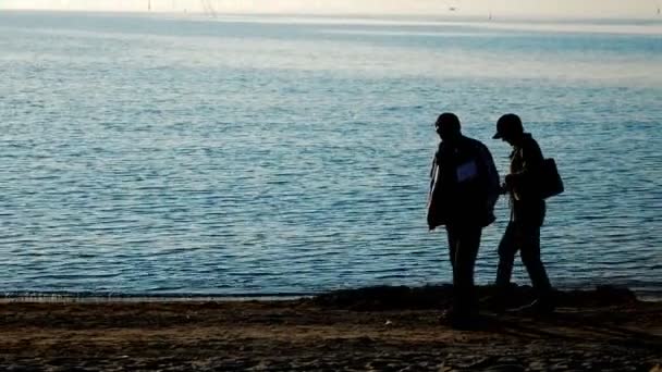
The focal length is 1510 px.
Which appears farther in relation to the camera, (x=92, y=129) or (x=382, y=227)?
(x=92, y=129)

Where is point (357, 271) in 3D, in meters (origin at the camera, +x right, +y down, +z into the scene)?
(0.35, 1.13, 19.97)

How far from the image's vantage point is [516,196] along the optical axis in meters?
12.1

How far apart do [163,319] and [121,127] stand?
3802 centimetres

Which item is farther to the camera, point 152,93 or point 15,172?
point 152,93

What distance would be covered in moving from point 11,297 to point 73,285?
155cm

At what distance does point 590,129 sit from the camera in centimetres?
4881

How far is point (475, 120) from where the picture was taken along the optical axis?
54.6 m

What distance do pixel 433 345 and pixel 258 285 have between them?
7856mm

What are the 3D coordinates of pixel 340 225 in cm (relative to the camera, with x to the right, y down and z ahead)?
(15, 66, 2494)

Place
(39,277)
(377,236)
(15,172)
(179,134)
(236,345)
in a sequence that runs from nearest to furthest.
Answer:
(236,345) < (39,277) < (377,236) < (15,172) < (179,134)

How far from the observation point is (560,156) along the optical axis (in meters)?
39.5

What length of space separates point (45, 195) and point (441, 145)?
18.8 metres

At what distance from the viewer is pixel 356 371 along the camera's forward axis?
33.2 feet

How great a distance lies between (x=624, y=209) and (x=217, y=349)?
1763cm

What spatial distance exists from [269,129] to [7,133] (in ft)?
27.6

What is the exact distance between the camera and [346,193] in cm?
3023

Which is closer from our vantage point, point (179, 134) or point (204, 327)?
point (204, 327)

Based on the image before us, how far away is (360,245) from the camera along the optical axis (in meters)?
22.5

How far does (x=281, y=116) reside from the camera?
56.4m

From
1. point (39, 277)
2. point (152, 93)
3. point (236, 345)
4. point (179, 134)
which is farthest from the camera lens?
point (152, 93)

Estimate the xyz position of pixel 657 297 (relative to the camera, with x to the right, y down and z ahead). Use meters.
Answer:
(3.70, 1.27, 17.17)

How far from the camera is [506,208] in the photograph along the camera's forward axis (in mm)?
27391
